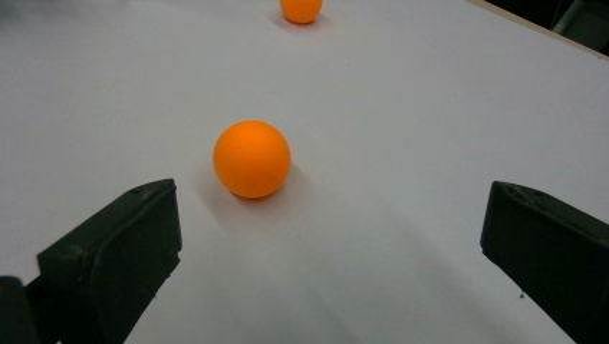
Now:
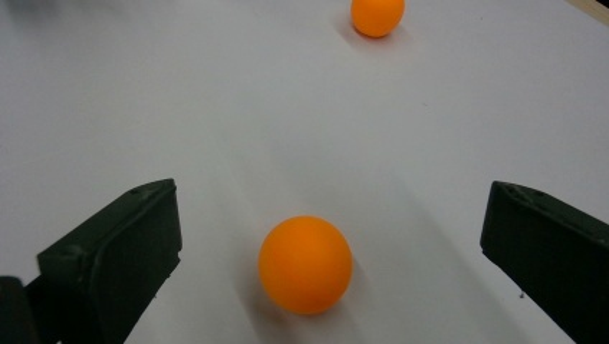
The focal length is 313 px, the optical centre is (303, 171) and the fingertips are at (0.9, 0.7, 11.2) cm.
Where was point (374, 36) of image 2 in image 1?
[302, 22]
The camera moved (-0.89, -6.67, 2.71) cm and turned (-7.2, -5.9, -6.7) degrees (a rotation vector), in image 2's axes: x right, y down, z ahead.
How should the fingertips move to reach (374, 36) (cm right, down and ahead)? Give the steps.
Same point in image 1: (302, 22)
Lens distortion: small
Corrected for the turn = (302, 22) rotated by (7.2, 5.9, 6.7) degrees = (357, -28)
Parallax in y = -28 − 36 = -64 px
Pixels from centre = -28 − 171 = -199 px
Depth = (focal length × move down − pixels from centre × move ahead) / parallax = (313 × (-6.67) − (-199) × 2.71) / (-64) = (-2087.71 − (-539.29)) / (-64) = -1548.42 / (-64) = 24.2 cm
Right of the camera = (x − centre x) × depth / focal length = (374 − 303) × 24.2 / 313 = 5.5 cm
Down from the camera = (y − centre y) × depth / focal length = (36 − 171) × 24.2 / 313 = -10.4 cm
From the fingertips = (right, down, depth) − fingertips = (5.5, -10.4, 24.2) − (0.9, 0.7, 11.2) = (4.6, -11.1, 13.0) cm
Would closing now pinch that exact spot? no
